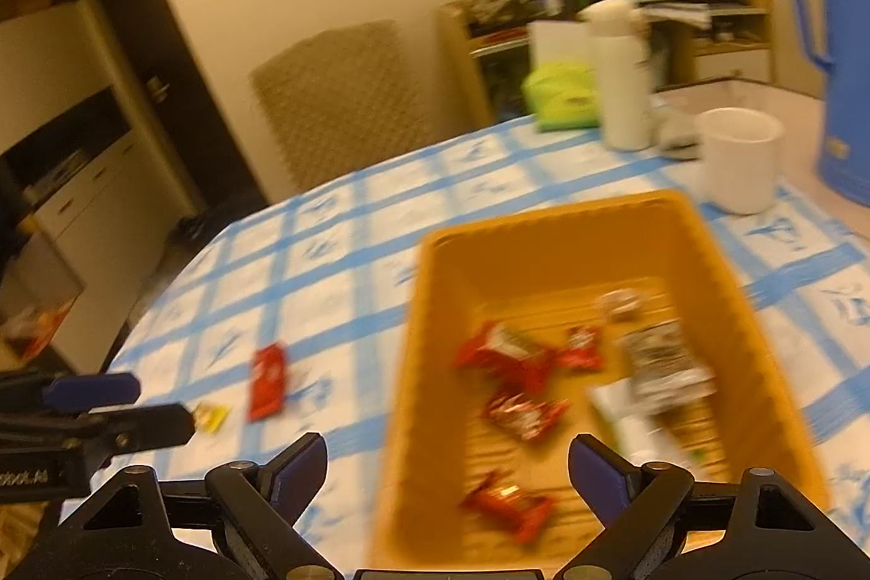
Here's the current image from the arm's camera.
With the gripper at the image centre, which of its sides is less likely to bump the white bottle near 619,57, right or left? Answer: left
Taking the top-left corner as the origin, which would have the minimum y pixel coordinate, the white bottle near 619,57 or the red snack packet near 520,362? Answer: the white bottle
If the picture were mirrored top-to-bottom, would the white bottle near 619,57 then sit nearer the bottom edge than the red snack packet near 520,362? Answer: yes
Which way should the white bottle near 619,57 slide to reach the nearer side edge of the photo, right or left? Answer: right
